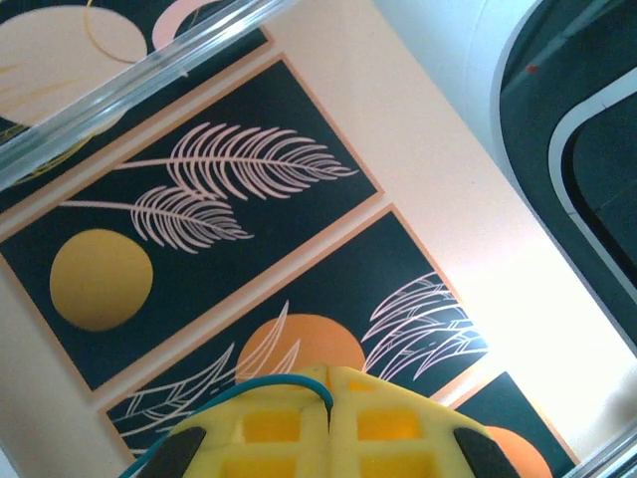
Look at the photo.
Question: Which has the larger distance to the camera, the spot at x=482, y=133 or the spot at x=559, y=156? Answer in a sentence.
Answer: For the spot at x=482, y=133 versus the spot at x=559, y=156, the deeper object is the spot at x=482, y=133.

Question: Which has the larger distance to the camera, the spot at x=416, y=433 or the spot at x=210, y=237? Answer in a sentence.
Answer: For the spot at x=416, y=433 versus the spot at x=210, y=237, the deeper object is the spot at x=210, y=237.

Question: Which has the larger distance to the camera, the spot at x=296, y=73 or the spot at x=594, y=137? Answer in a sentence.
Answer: For the spot at x=296, y=73 versus the spot at x=594, y=137, the deeper object is the spot at x=594, y=137.

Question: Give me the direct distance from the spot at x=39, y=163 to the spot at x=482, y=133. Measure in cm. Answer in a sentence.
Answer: The distance of the spot at x=39, y=163 from the spot at x=482, y=133 is about 245.7 centimeters.

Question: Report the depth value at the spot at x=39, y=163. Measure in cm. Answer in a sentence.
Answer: The spot at x=39, y=163 has a depth from the camera of 69.3 centimeters.

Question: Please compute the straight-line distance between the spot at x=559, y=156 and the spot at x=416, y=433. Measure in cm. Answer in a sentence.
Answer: Between the spot at x=559, y=156 and the spot at x=416, y=433, the distance is 234.1 centimeters.

